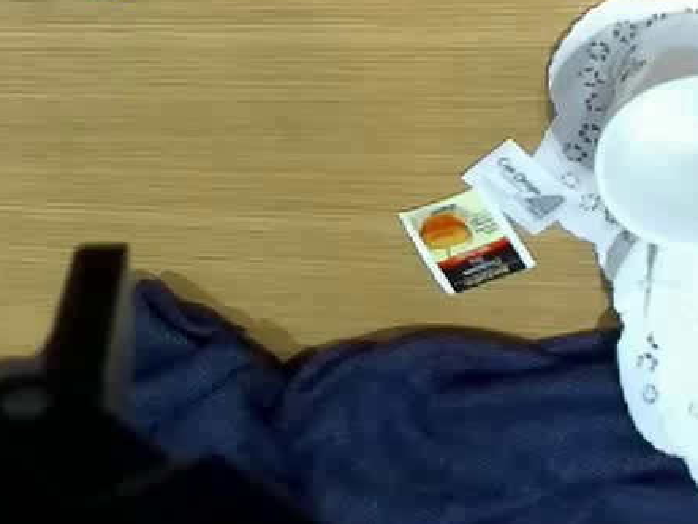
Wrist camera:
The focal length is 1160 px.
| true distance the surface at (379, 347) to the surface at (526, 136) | 18.0cm. |
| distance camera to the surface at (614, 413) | 75.6cm. |
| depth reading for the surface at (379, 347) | 76.3cm. |
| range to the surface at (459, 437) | 76.7cm. |
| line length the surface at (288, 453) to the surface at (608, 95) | 32.3cm. |
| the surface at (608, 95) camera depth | 63.1cm. |
